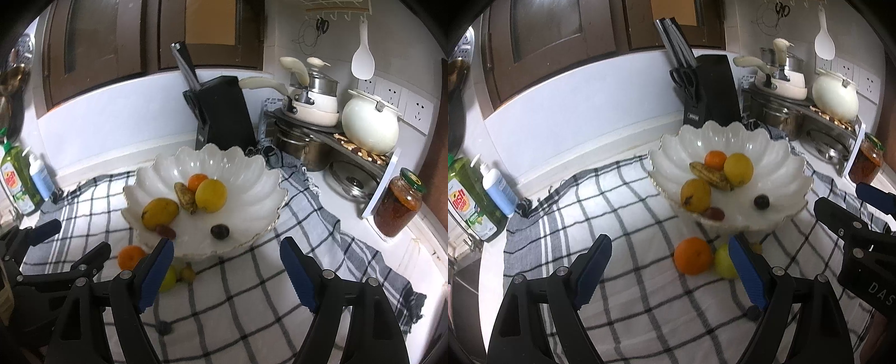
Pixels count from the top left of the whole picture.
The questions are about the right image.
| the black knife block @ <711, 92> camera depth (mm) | 342 |
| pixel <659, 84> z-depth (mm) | 392 |
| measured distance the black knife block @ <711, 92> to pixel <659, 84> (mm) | 143 |
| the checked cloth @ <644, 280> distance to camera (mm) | 203 |
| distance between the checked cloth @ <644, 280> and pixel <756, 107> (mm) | 527 |
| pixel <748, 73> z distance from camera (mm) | 420 |
